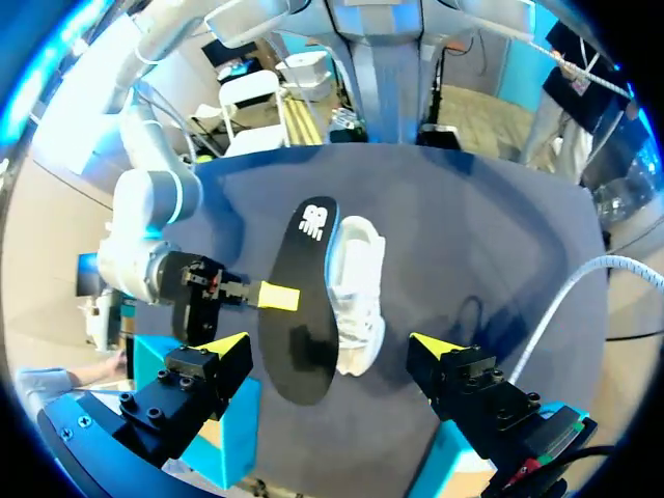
As far as I can tell, point (x=284, y=229) is 0.523 m from the camera.
In this image, the depth of point (x=165, y=337) is roughly 0.494 m.
Relative to the camera, point (x=394, y=265) sits at a depth of 0.435 m.
The camera is separated from point (x=307, y=65) by 1.351 m.
The distance between the lens and point (x=213, y=191) is 0.640 m.
Between point (x=268, y=100) and point (x=229, y=85), the lens is nearest to point (x=229, y=85).
Point (x=394, y=265) and point (x=165, y=337) sit about 0.678 m from each other.
As the crow flies, point (x=213, y=191) to point (x=307, y=65) is 1.579 m.
